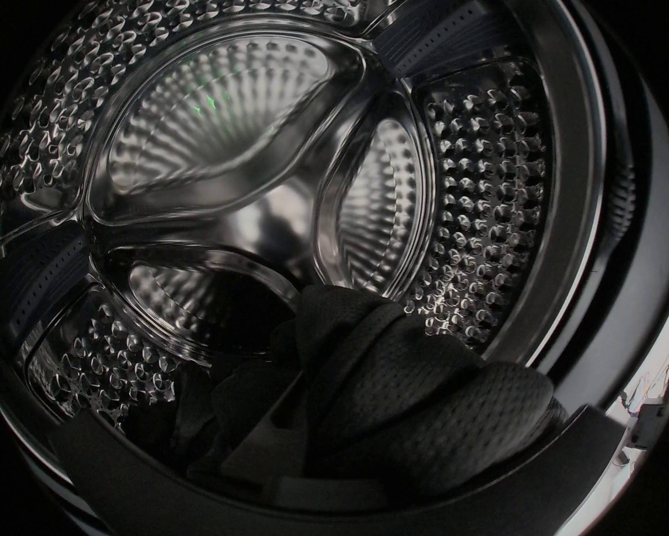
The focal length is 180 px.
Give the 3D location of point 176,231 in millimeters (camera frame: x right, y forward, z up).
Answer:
(-165, 151, 38)

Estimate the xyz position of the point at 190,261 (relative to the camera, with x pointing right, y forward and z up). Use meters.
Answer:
(-0.160, 0.168, 0.007)

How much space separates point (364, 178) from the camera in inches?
8.23

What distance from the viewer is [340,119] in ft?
0.546

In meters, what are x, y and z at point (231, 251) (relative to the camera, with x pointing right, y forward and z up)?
(-0.109, 0.176, 0.017)

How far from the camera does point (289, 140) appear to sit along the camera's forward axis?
153 millimetres

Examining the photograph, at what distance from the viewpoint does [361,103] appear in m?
0.167

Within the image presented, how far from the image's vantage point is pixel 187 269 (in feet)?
0.564

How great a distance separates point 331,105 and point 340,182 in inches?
3.59

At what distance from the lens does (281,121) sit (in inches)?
5.73

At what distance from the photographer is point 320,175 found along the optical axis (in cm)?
17.6

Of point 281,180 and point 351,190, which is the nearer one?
point 281,180

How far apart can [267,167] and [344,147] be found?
3.44 inches

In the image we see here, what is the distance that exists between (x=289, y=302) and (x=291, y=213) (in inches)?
4.14

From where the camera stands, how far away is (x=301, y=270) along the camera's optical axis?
0.680 feet

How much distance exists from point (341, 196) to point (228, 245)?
135 millimetres

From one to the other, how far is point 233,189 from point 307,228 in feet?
0.275

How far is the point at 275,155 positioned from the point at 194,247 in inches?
5.00

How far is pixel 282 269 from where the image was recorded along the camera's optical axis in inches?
7.83

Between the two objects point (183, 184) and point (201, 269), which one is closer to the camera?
point (183, 184)

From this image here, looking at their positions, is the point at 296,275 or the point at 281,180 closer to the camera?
the point at 281,180
